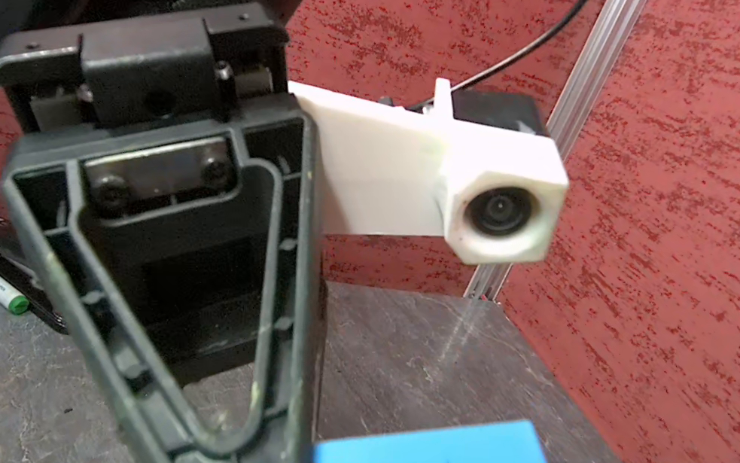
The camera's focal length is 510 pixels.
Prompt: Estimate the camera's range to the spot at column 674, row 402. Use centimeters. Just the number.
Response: 55.2

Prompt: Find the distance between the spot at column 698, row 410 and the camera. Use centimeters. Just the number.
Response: 52.9

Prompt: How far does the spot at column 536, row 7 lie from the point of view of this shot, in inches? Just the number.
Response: 25.0

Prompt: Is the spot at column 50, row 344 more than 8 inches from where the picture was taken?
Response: yes

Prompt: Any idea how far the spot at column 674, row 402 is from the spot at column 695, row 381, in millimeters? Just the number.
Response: 32

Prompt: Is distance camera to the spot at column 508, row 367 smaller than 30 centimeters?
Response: no

